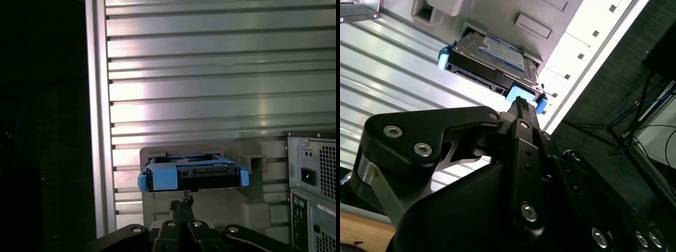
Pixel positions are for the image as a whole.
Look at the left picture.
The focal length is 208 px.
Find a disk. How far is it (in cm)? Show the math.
Pixel: (191, 176)
Edge pixels: (139, 175), (247, 170)
Size in the image = √((247 − 139)² + (175 − 170)²) = 108 px
Physical size ≈ 11.3 cm
Distance = focal length × physical size / size in the image = 208 × 11.3 / 108 = 21.8 cm
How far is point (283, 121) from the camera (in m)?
0.379
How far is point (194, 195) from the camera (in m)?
0.368
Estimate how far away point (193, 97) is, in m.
0.378
